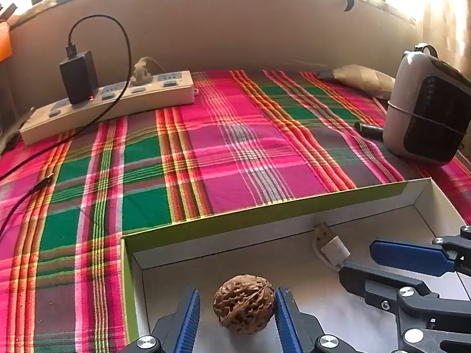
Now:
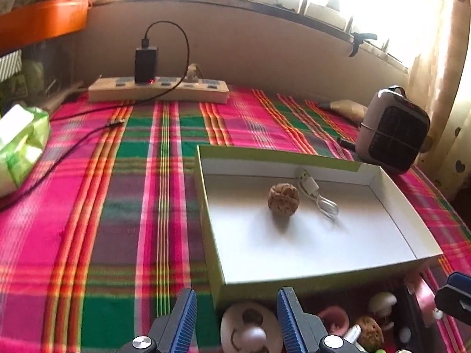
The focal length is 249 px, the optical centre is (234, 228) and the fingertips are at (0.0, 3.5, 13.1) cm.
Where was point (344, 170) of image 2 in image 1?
[381, 199]
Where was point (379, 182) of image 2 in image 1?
[428, 200]
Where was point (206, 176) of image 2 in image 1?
[146, 274]
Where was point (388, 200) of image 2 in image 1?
[440, 223]
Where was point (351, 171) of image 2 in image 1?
[391, 197]
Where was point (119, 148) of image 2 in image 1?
[44, 230]
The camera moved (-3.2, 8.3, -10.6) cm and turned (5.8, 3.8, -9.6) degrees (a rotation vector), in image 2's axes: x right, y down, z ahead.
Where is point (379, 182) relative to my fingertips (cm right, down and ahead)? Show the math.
Same point in image 1: (428, 200)
Lens distortion: too large to triangulate
Depth by eye ≈ 28.6 cm
Right of the camera ≈ 19.1 cm
Down from the camera ≈ -6.2 cm
Offset = (right, down, depth) - fingertips = (19.1, -6.2, 28.6) - (0.0, 3.5, 13.1) = (19.1, -9.7, 15.5) cm
If I closed now, would that point be between the fingertips? no
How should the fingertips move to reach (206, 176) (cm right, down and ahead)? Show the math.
Same point in image 1: (146, 274)
Lens distortion: small
With the camera's turn undone = (146, 274) rotated by (-5.8, -3.8, 9.6) degrees = (116, 285)
Disparity in y = 285 - 176 = 109 px
Pixels from centre = 285 - 228 = 57 px
Depth = (focal length · move down - pixels from centre · move ahead) / disparity = (249 · 8.3 - 57 · (-10.6)) / 109 = (2066.7 - (-604.2)) / 109 = 2670.9 / 109 = 24.5 cm
Right of the camera = (x - centre x) · depth / focal length = (206 - 234) · 24.5 / 249 = -2.8 cm
Down from the camera = (y - centre y) · depth / focal length = (176 - 228) · 24.5 / 249 = -5.1 cm
Offset = (right, down, depth) - fingertips = (-2.8, -5.1, 24.5) - (0.0, 3.5, 13.1) = (-2.8, -8.6, 11.4) cm
If I closed now, would that point be between the fingertips? no
